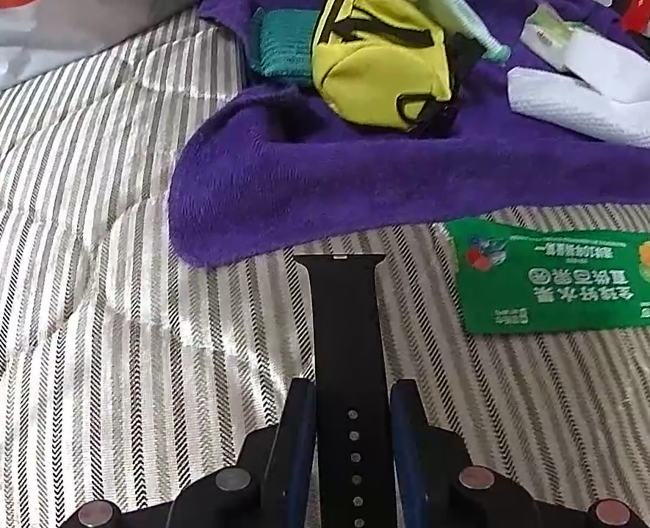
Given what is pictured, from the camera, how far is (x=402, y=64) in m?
0.184

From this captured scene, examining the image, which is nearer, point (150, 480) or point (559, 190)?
point (150, 480)

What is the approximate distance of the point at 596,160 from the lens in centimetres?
18.9

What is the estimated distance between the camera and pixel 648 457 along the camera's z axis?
138mm

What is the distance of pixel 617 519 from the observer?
0.056m

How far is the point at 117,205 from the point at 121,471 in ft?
0.387

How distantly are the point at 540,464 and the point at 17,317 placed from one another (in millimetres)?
215

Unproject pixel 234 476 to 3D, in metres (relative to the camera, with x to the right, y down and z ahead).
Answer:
(-0.017, 0.039, 0.076)

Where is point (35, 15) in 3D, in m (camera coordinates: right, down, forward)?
(-0.184, -0.157, 0.209)

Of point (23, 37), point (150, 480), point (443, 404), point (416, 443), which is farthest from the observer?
point (23, 37)

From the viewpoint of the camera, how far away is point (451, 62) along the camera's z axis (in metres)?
0.218

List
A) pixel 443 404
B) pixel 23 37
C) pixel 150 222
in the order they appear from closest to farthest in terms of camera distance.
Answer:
pixel 443 404 → pixel 150 222 → pixel 23 37

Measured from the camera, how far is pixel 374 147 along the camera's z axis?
0.556ft

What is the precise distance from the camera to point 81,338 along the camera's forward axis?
0.155 metres

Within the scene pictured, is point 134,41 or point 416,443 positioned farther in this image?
point 134,41

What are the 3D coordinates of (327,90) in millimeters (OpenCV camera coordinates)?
(1, -78, 193)

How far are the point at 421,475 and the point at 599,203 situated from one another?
0.207 metres

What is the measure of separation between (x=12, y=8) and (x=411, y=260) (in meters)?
0.278

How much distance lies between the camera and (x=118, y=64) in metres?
0.262

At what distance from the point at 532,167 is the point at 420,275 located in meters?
0.074

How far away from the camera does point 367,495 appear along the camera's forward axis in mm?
102

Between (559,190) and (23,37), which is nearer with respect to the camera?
(559,190)

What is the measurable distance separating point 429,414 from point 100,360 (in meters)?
0.122
